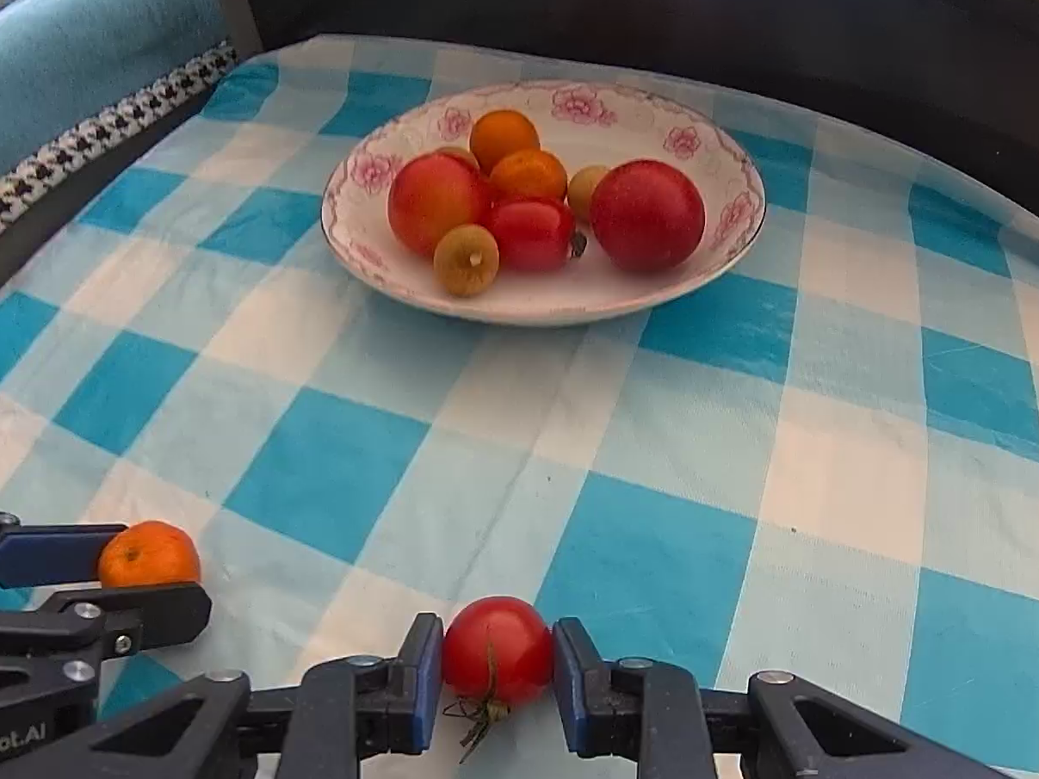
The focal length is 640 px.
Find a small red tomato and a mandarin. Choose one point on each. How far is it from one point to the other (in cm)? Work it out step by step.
Small red tomato: pixel (498, 650), depth ≈ 13.4 cm
Mandarin: pixel (149, 552), depth ≈ 17.3 cm
Gap in the image plane ≈ 10.6 cm
Depth gap = 17.3 - 13.4 = 3.9 cm
Total distance = √(gap in the image plane² + depth gap²) = √(10.6² + 3.9²) = 11.3 cm
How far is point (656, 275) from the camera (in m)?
0.234
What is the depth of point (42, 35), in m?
0.247
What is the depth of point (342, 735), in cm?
7.5
